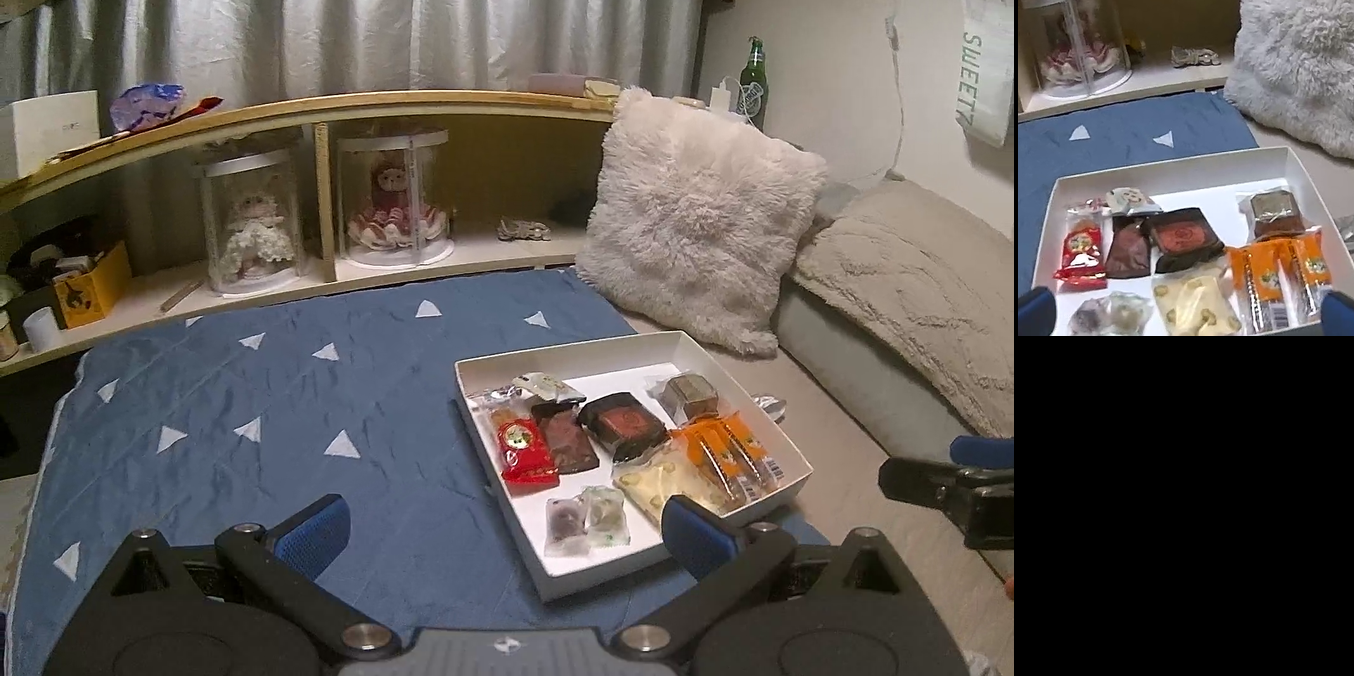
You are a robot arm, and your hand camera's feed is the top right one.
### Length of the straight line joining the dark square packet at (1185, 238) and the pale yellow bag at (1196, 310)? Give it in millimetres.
I'd say 91 millimetres.

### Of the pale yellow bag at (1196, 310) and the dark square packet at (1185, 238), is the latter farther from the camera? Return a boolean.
true

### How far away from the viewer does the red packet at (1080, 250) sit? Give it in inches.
The depth is 17.9 inches.

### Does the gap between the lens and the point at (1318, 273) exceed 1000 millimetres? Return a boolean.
false

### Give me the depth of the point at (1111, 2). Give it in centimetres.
About 79.8 centimetres from the camera.

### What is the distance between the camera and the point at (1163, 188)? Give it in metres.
0.563 metres, roughly.

